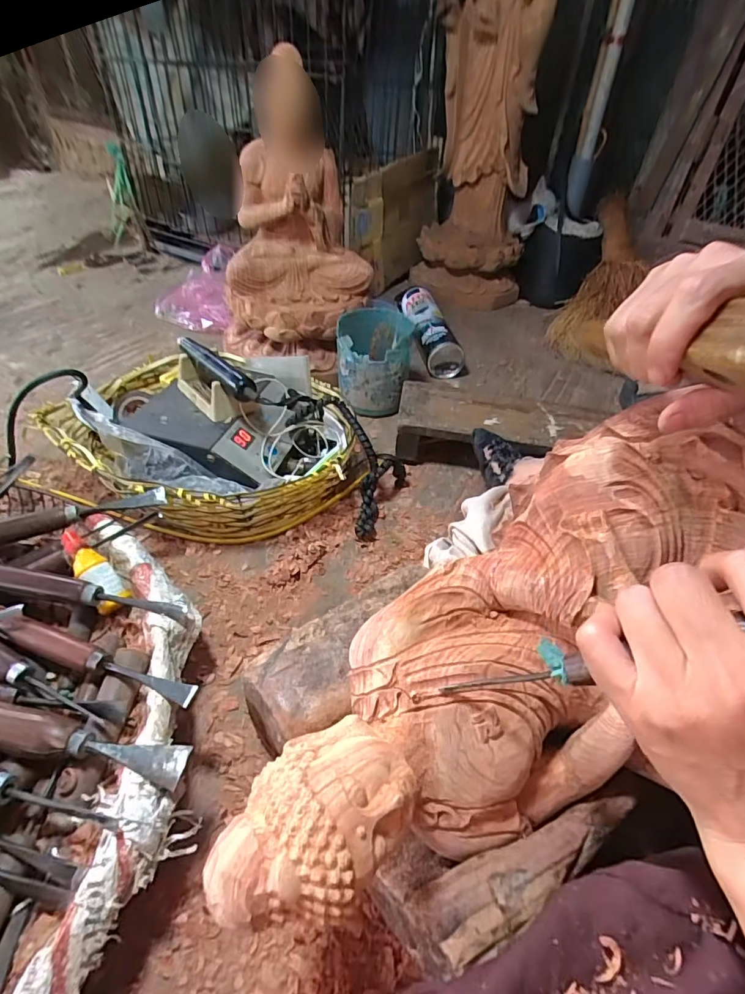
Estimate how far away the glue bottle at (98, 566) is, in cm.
37.9
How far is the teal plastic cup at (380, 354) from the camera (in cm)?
70.8
